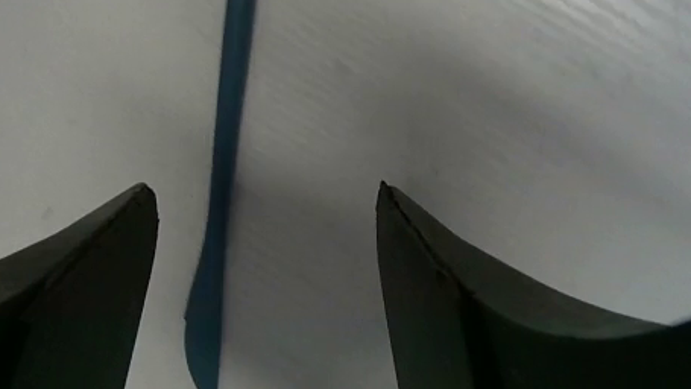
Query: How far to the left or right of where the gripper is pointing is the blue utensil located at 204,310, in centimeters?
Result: 2.4 cm to the left.
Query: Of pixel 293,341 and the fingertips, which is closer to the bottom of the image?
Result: Pixel 293,341 is nearer the bottom of the image than the fingertips.
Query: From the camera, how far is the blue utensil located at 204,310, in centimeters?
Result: Depth: 20.9 cm.
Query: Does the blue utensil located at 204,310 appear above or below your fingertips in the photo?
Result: In the photo, the blue utensil located at 204,310 is below the fingertips.
